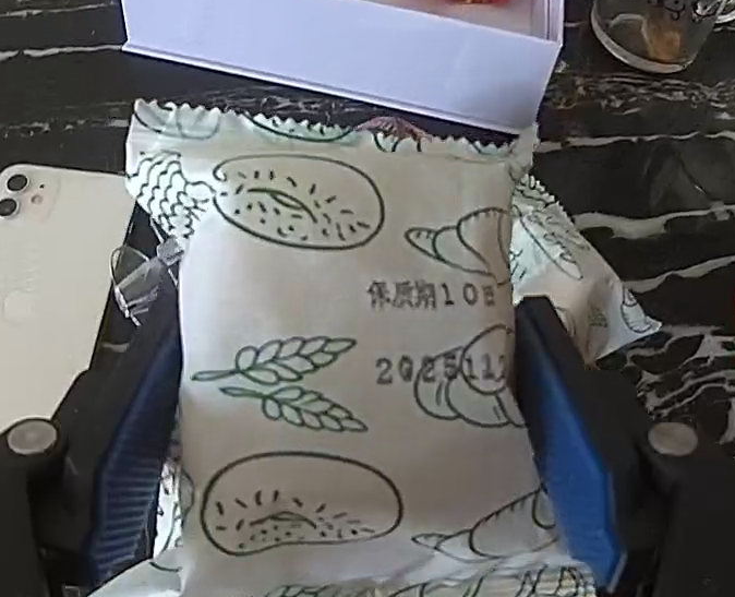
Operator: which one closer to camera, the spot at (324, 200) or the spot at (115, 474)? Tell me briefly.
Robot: The spot at (115, 474) is closest.
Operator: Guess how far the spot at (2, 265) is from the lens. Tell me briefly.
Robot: It's about 248 mm away.
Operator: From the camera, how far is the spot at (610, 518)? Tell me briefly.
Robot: I'd estimate 75 mm.
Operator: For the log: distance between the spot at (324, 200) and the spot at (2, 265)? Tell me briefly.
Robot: Roughly 204 mm.
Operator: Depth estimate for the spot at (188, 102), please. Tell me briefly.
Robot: Close to 314 mm.
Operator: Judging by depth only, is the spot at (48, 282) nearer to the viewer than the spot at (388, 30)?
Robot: yes
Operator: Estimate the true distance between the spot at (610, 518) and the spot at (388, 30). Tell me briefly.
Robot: That's roughly 258 mm.
